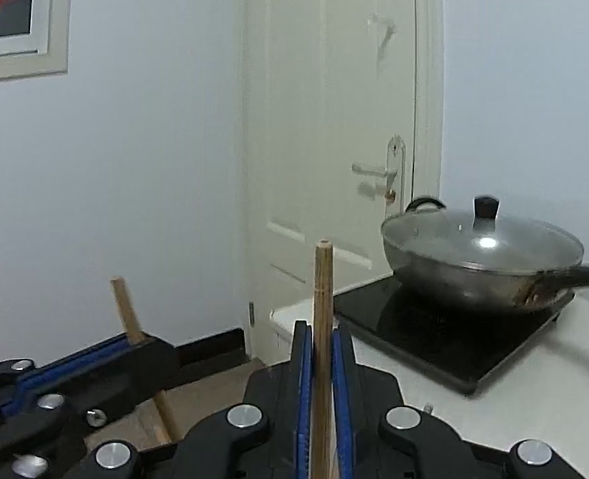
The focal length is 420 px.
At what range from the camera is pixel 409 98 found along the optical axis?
95.5cm

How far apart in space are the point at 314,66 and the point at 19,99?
3.381ft

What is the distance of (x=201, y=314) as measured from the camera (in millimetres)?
1812

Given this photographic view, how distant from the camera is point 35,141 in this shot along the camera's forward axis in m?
1.268

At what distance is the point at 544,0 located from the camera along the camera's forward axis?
0.621 m

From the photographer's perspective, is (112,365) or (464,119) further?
(464,119)

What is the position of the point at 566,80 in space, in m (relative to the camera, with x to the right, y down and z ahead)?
(0.507, -0.298, 0.636)

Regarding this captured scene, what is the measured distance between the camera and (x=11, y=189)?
125.8 centimetres

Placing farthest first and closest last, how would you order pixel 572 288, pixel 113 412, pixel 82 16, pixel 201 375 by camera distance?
pixel 201 375, pixel 82 16, pixel 572 288, pixel 113 412

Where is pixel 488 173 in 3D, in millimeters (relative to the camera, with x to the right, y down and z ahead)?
(412, -139, 828)

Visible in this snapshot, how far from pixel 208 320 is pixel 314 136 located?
98.1 centimetres

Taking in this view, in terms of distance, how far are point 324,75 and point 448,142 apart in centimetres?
47.5

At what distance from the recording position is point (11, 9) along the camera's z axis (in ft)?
3.722

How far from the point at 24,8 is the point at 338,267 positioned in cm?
148.7

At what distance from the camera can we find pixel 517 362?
50.8 centimetres

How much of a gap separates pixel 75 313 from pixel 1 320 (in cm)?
31.4

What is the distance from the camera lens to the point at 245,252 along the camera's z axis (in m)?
1.785

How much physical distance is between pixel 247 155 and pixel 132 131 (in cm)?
46.0

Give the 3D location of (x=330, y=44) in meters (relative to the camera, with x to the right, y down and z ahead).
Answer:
(0.101, -0.569, 1.143)

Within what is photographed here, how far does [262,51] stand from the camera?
4.712ft

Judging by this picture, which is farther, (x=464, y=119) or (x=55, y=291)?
(x=55, y=291)

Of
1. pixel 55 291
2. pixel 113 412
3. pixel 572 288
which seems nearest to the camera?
pixel 113 412

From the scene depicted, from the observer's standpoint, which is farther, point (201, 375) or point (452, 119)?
point (201, 375)
